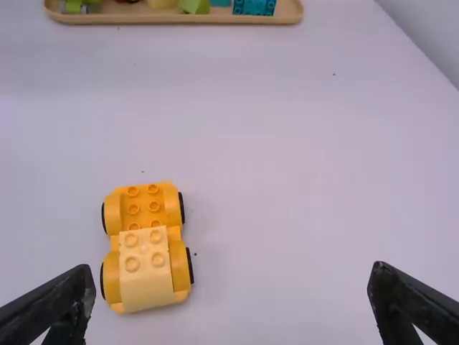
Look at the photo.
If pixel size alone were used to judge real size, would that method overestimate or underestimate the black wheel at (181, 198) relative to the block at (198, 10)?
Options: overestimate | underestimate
overestimate
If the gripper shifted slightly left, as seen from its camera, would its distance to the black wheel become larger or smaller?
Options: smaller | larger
smaller
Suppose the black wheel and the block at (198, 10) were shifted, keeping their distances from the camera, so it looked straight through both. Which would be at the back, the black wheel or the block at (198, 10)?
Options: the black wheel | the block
the block
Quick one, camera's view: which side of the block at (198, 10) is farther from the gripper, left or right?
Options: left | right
left
